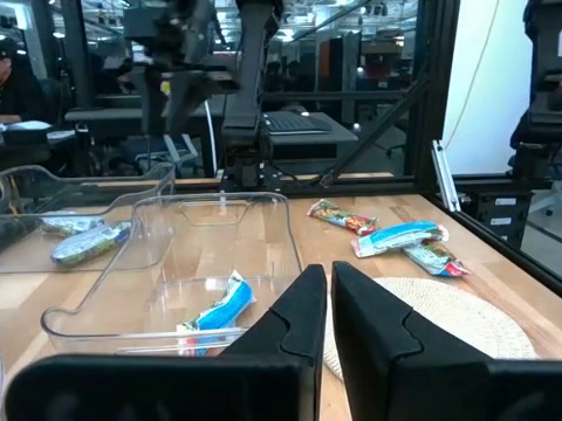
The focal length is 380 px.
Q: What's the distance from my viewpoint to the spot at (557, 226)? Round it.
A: 108 inches.
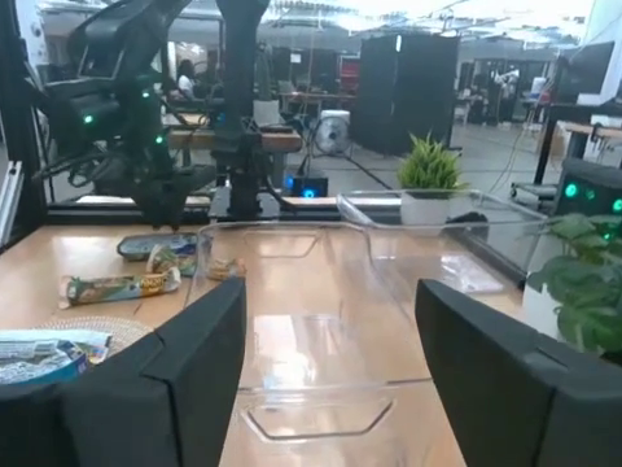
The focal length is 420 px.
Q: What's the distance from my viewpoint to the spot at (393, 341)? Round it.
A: 17 inches.
